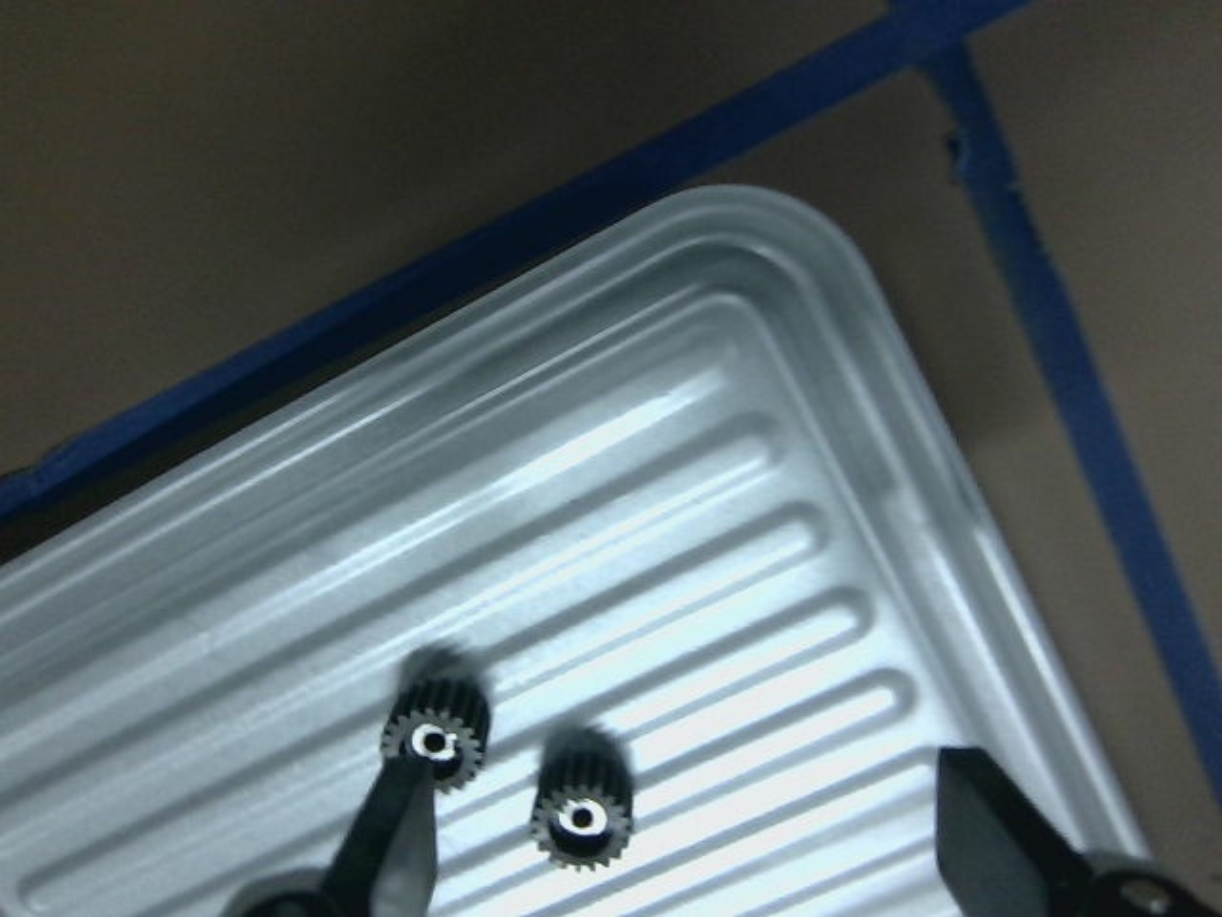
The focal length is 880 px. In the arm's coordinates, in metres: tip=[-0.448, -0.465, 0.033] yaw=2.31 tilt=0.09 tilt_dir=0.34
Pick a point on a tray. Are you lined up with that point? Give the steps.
Tray: pixel (764, 363)
Spot straight below the gripper: (677, 712)
Gap right in the image: about 0.017 m
Gap up in the image: about 0.074 m
Image right, in the arm's axes = (cos(yaw), sin(yaw)) = (cos(2.31), sin(2.31)) = (-0.674, 0.739)
Image up, in the arm's axes = (-sin(yaw), cos(yaw)) = (-0.739, -0.674)
Move = gap right * image right + gap up * image up = 0.017 * (-0.674, 0.739) + 0.074 * (-0.739, -0.674) = (-0.066, -0.037) m
New position = tip + move = (-0.448, -0.465) + (-0.066, -0.037) = (-0.514, -0.502) m
Length of the move = sqrt((-0.066)^2 + (-0.037)^2) = 0.076 m
Lined up (within 0.02 m)? 0.076 >= 0.02, so no
